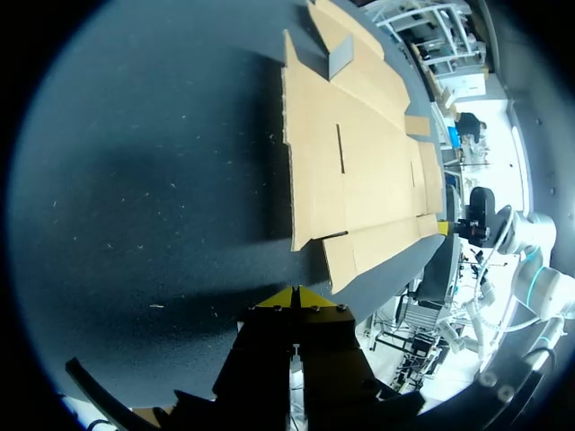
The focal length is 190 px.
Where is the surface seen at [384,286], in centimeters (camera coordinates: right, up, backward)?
(10.6, -7.8, -19.9)

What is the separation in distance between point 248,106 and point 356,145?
0.105 metres

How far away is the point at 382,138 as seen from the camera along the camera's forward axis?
0.193 metres

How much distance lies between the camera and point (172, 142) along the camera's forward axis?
7.1cm

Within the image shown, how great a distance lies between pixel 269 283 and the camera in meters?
0.106

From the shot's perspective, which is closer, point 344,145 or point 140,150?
point 140,150

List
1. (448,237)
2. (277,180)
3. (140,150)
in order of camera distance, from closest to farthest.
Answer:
(140,150), (277,180), (448,237)

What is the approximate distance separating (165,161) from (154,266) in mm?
49

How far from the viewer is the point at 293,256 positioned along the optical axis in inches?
4.58

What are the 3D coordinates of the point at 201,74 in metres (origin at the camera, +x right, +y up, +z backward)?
(-0.054, 0.084, -0.073)

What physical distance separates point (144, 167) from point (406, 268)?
316 mm

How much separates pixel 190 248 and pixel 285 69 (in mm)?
99

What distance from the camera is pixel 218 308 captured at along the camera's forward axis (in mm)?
87

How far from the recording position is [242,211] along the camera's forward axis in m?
0.096

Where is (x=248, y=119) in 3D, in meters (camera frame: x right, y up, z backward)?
(-0.027, 0.059, -0.095)

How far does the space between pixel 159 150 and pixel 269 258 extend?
8.3 centimetres

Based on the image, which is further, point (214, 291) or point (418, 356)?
point (418, 356)

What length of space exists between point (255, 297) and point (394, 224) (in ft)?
0.600

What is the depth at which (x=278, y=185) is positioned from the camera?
4.30 inches

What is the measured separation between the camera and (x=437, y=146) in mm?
497

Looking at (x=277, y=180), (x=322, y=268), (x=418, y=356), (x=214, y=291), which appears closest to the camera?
(x=214, y=291)

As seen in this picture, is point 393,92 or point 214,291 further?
point 393,92

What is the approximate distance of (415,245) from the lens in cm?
27.1
